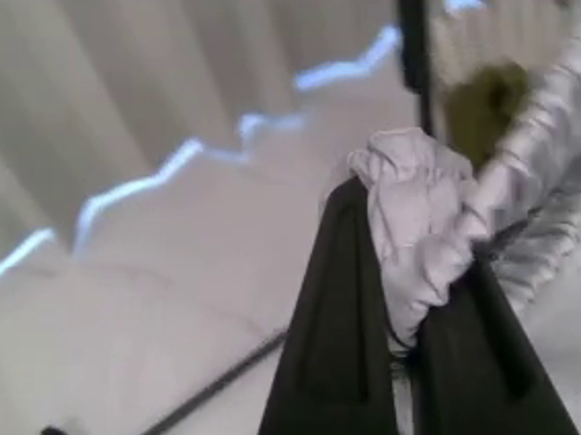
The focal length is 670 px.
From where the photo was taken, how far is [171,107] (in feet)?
4.861

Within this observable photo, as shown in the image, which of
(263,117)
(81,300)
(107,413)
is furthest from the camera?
(263,117)

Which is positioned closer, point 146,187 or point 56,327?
point 56,327

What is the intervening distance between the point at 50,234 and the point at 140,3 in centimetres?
52.5

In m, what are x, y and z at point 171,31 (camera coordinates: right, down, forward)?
(-0.234, -0.370, 1.331)

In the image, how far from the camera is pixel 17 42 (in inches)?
48.19

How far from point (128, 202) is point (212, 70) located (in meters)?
0.364

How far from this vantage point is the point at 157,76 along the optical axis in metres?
1.416

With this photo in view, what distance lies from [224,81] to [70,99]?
12.51 inches

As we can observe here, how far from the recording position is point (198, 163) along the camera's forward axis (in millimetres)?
1568

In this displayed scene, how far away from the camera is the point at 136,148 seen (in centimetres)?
147.8

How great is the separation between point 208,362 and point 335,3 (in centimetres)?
84.7

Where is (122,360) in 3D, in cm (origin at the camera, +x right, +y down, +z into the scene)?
(-31.2, 26.7, 126.4)

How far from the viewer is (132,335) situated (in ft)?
4.252

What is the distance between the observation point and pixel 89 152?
4.725 feet

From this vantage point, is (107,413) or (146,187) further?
(146,187)

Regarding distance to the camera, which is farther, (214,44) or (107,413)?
(214,44)

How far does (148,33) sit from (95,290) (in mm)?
532

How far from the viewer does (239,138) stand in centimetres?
153.4

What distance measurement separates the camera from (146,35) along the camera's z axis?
1.344m

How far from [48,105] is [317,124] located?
1.943 ft

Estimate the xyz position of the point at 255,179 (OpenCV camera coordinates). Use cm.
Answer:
(-7.5, -8.6, 149.8)

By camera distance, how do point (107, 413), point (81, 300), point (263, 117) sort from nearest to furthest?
point (107, 413) < point (81, 300) < point (263, 117)
